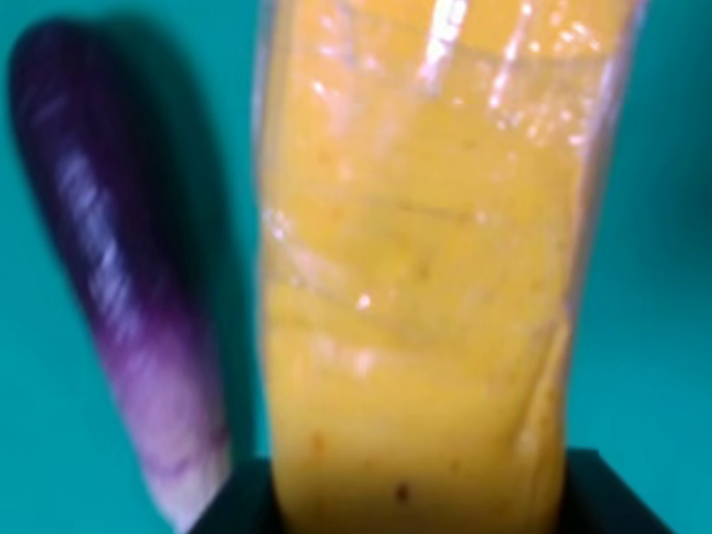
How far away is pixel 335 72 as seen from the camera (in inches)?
3.91

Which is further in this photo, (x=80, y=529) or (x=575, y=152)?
(x=80, y=529)

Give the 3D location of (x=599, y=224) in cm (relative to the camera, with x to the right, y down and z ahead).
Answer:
(7.8, -1.4, 31.4)

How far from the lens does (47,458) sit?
31.8cm

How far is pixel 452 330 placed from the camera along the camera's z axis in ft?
0.339

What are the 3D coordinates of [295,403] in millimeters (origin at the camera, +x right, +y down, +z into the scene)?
(-7, 15, 108)

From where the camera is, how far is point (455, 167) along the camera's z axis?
100mm

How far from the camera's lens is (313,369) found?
106 mm

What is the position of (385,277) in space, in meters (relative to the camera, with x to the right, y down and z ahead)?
(0.003, 0.001, 0.102)

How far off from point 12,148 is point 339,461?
0.798 feet

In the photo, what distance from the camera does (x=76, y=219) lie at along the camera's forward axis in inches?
10.98

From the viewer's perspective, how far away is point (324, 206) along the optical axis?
10.2 centimetres

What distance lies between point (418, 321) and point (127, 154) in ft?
0.646

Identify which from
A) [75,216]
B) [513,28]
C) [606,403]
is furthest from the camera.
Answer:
[606,403]

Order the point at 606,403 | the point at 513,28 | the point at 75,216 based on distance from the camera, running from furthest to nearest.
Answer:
the point at 606,403 > the point at 75,216 > the point at 513,28

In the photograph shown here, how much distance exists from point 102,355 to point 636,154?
17.6 centimetres

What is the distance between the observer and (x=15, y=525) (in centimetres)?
31.9

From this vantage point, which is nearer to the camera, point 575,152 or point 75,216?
point 575,152

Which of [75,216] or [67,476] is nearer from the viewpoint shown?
[75,216]

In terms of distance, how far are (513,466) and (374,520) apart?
17 millimetres

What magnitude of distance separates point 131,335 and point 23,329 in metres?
0.055

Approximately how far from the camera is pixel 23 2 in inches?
12.46
